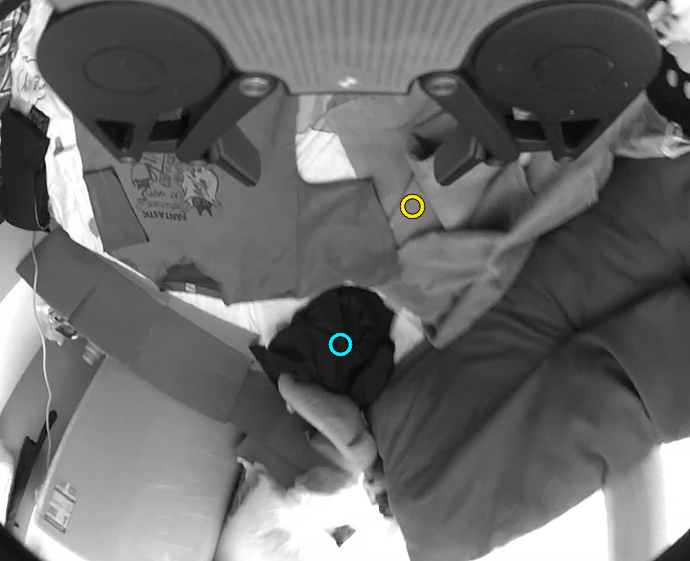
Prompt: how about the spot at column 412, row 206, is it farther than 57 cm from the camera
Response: No

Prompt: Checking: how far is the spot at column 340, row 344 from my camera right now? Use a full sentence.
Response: The spot at column 340, row 344 appears at a camera distance of 58 cm.

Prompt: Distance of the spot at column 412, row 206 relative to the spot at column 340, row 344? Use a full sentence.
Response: Between the spot at column 340, row 344 and the spot at column 412, row 206, the distance is 29 cm.

